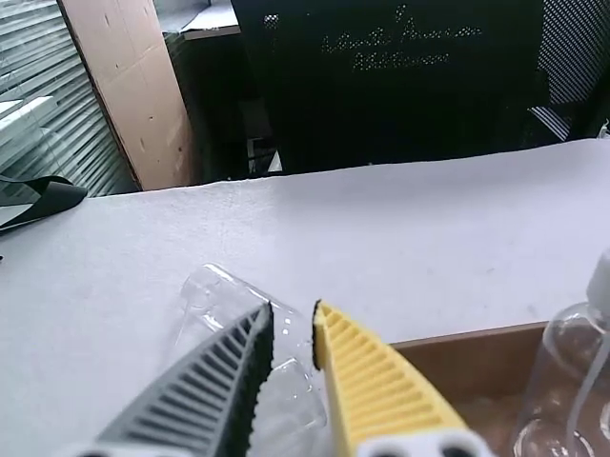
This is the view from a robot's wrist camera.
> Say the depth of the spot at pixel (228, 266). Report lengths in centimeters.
35.2
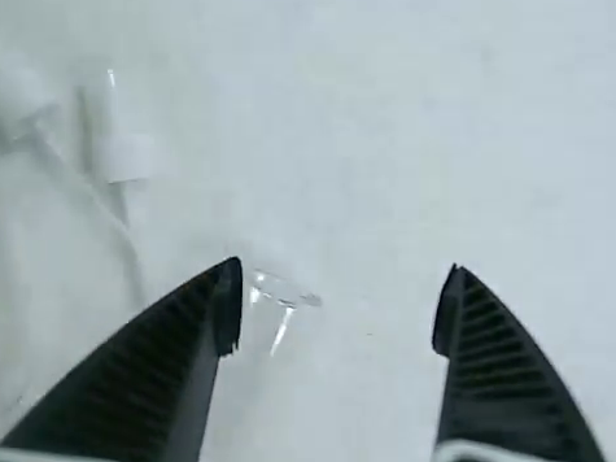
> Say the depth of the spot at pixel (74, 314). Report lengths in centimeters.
23.0
